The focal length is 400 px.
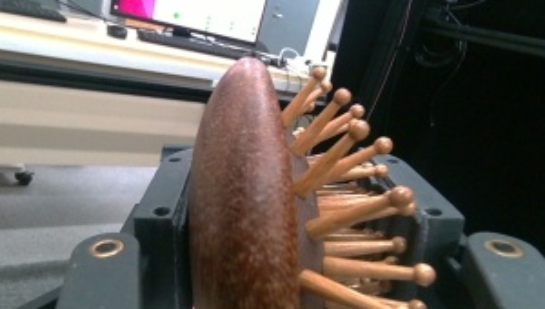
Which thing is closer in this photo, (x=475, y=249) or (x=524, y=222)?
(x=475, y=249)

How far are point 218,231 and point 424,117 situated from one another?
1.410m

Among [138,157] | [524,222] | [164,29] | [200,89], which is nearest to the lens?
[200,89]

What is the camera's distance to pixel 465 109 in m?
1.278

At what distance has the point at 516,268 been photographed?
0.074 meters

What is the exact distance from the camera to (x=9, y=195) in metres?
1.508

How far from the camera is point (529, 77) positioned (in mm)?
1120

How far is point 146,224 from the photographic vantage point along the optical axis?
0.264ft

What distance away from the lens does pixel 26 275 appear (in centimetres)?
117.5

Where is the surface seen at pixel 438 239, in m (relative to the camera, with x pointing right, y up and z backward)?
(0.035, -0.018, -0.086)

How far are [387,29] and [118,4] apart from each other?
954 millimetres

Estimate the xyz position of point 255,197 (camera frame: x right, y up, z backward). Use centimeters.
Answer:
(-0.3, -0.8, -7.0)

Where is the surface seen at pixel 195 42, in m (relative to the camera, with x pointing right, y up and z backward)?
(-0.301, 0.431, -1.506)

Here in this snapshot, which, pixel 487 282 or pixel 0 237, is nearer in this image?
pixel 487 282

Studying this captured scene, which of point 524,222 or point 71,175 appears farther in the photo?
point 71,175

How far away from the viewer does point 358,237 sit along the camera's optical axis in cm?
9.4

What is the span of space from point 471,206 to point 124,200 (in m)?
1.356

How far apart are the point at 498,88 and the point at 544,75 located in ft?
0.390

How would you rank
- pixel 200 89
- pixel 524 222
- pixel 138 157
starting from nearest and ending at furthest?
pixel 200 89
pixel 524 222
pixel 138 157

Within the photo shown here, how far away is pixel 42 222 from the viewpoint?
141.8cm

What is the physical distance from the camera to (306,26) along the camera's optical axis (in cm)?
470.1

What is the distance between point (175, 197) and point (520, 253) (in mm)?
71

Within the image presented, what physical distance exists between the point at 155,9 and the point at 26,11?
1.496ft
